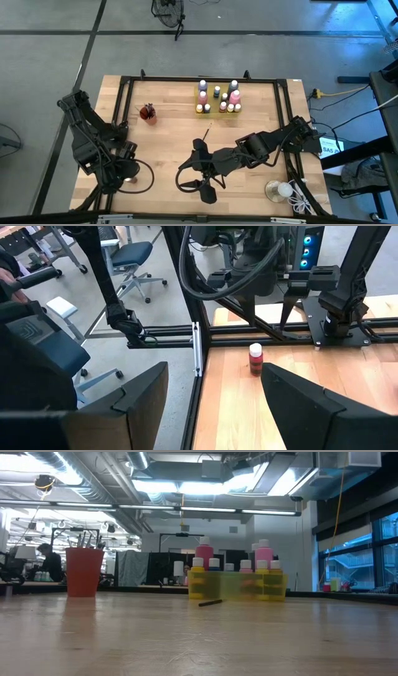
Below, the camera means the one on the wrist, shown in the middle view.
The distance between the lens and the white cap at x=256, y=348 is 47cm.
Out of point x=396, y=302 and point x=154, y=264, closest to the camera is point x=396, y=302.
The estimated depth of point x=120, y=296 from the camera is 270cm.
